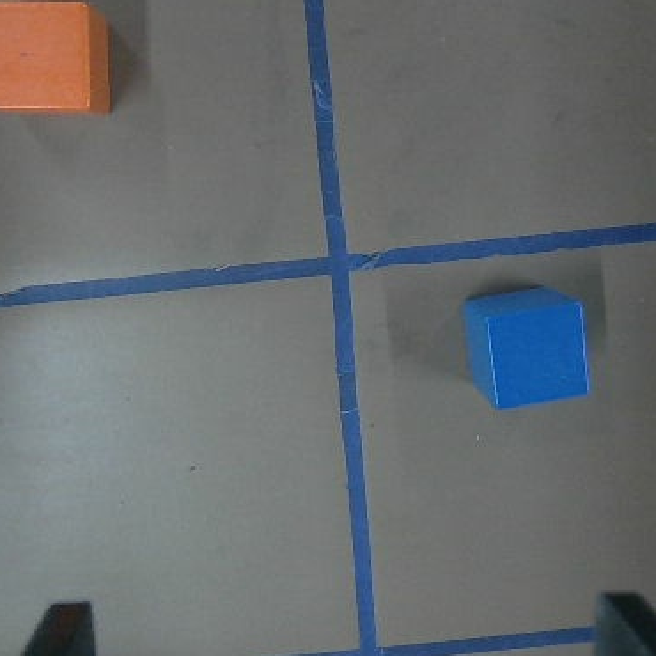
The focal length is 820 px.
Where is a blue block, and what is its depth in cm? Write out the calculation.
Position in the image: (529, 332)
Opposite edges: (519, 290), (537, 402)
Size in the image = √((537 − 519)² + (402 − 290)²) = 113 px
True size ≈ 6.1 cm
Depth = focal length × true size ÷ size in the image = 820 × 6.1 ÷ 113 = 44.3 cm
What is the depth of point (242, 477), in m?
0.475
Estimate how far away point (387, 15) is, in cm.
42.7
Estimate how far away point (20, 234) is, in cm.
44.7
